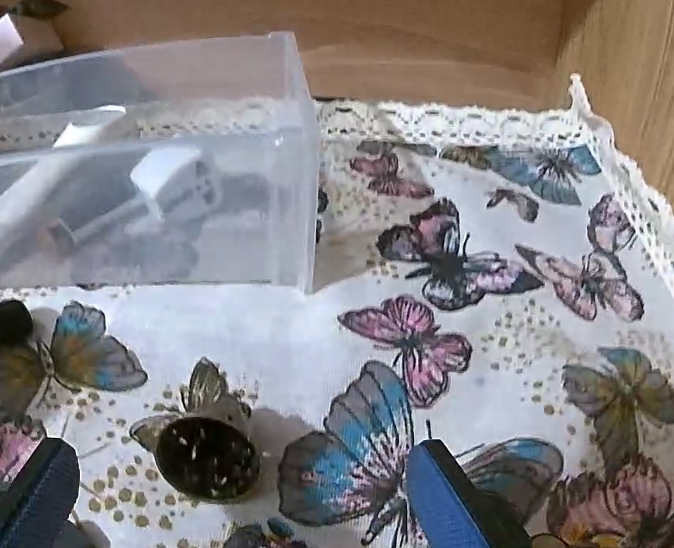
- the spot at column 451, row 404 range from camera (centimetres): 17.4
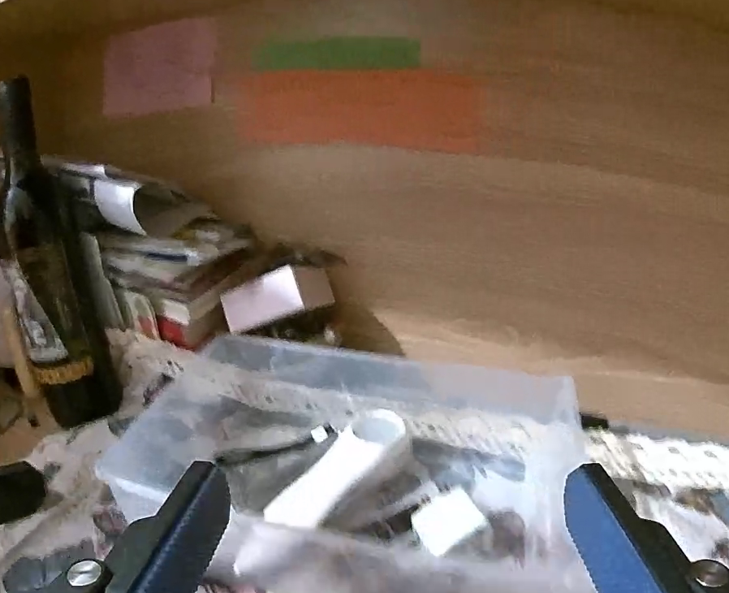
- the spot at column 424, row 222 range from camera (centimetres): 40.3
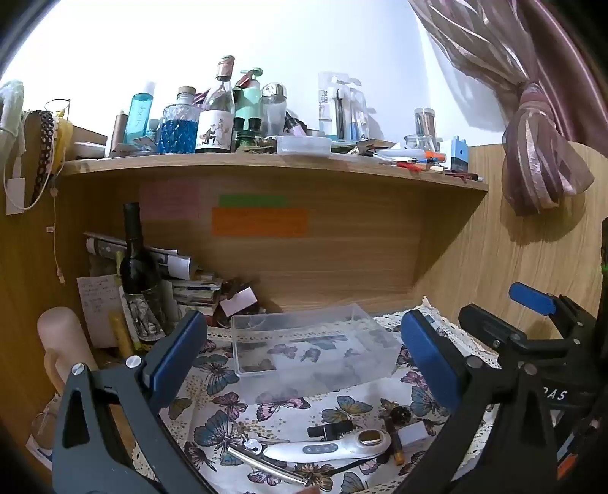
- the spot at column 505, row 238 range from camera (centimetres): 31.3
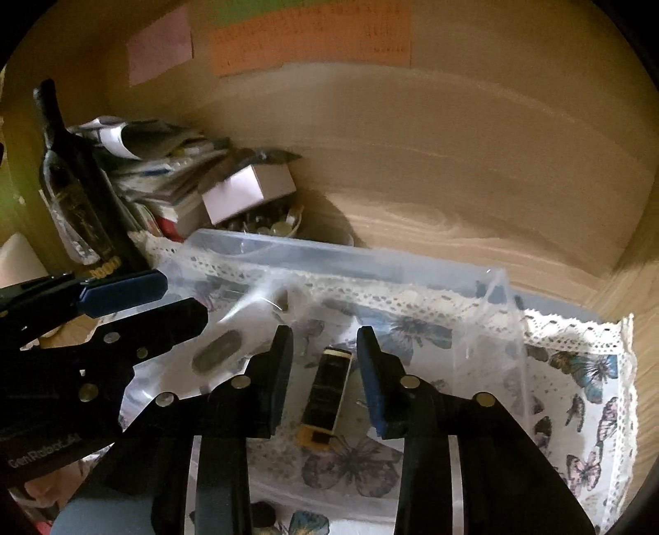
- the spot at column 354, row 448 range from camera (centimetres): 14.0
